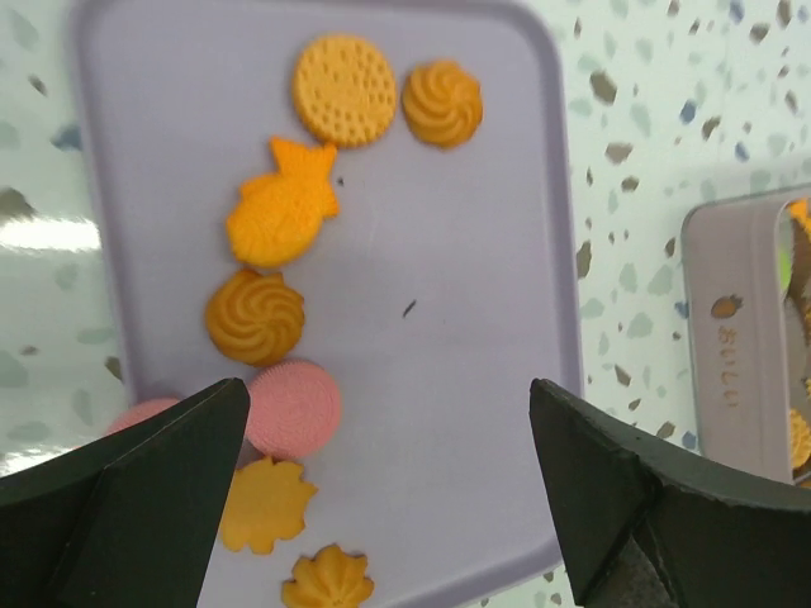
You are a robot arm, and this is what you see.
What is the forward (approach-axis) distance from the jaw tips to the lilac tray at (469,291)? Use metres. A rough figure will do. 0.10
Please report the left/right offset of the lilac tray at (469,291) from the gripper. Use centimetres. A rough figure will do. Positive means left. -4
